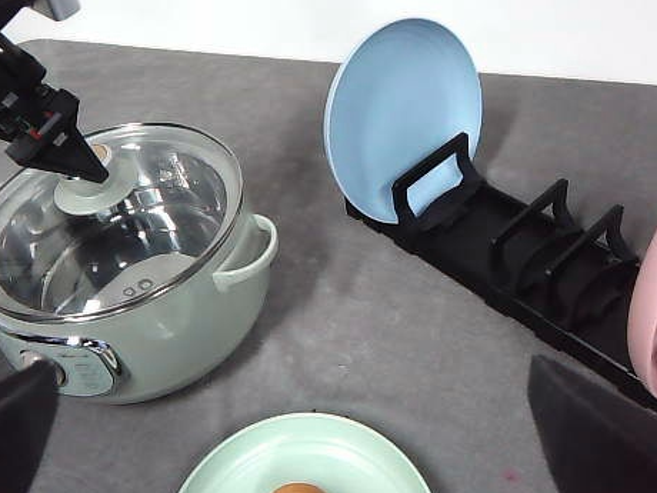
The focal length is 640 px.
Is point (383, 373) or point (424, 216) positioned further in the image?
point (424, 216)

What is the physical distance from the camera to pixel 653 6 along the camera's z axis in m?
0.740

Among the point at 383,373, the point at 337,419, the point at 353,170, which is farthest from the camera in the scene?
the point at 353,170

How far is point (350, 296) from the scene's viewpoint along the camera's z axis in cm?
63.0

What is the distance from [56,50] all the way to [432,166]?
29.32 inches

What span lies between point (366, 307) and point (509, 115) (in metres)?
0.332

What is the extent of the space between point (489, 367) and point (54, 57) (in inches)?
34.08

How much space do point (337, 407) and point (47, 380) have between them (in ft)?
1.491

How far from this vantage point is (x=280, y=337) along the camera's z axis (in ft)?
1.987

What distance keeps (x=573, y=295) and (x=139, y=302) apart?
366 millimetres

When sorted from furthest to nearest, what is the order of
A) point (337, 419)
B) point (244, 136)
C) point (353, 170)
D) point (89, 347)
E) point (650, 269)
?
point (244, 136) → point (353, 170) → point (337, 419) → point (89, 347) → point (650, 269)

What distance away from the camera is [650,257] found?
0.422 metres

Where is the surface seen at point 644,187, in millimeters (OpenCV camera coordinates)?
(323, -61, 682)

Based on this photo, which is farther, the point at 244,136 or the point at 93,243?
the point at 244,136

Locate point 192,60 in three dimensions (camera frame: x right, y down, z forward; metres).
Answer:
(-0.211, -0.287, 0.981)

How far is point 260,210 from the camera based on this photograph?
728 mm

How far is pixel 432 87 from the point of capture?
66.2 centimetres

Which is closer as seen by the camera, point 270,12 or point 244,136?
point 244,136

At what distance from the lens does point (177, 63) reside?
97.9 centimetres

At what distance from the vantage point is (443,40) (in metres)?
0.637

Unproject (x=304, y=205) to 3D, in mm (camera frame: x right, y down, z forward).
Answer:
(-27, -47, 727)

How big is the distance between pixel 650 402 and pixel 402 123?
0.330 m

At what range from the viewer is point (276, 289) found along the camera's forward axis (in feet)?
2.120
